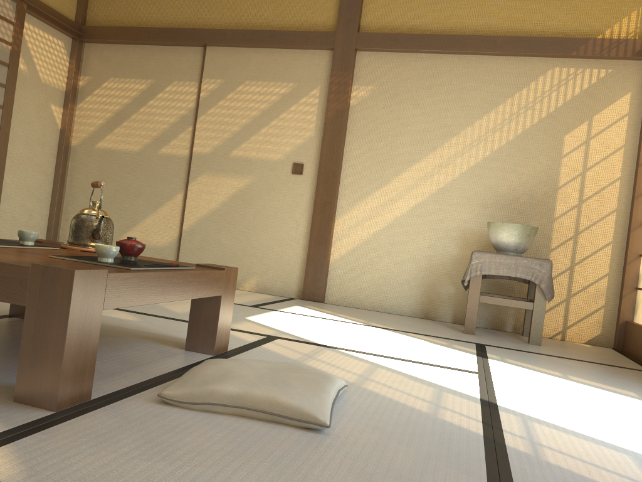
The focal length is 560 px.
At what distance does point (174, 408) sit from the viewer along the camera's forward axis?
58.8 inches

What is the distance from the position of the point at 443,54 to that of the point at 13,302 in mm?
4134

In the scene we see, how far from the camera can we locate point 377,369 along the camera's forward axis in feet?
7.68

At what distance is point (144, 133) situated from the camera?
214 inches

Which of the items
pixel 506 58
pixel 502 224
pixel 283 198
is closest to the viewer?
pixel 502 224

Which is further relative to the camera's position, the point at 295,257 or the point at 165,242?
the point at 165,242

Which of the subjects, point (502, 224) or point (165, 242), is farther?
point (165, 242)

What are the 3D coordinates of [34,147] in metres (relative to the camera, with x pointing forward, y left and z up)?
(5.28, 2.72, 0.89)

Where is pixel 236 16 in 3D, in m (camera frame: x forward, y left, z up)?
(5.20, 0.79, 2.10)

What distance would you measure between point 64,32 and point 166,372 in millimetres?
4759

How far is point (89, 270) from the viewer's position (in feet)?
4.63

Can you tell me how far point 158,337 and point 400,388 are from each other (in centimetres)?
106

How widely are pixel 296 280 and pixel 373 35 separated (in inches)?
87.6

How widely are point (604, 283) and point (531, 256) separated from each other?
566mm

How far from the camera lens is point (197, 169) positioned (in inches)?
206

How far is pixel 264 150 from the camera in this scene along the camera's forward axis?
5.08 meters

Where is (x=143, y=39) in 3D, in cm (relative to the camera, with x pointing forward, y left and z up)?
(536, 171, 194)

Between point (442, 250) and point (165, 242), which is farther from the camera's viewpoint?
point (165, 242)

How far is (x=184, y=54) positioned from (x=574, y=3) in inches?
136

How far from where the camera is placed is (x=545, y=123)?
4461mm

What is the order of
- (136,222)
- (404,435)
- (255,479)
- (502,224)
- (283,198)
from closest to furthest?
(255,479) < (404,435) < (502,224) < (283,198) < (136,222)

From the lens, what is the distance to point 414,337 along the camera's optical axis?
11.1ft

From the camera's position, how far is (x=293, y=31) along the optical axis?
4.97 meters
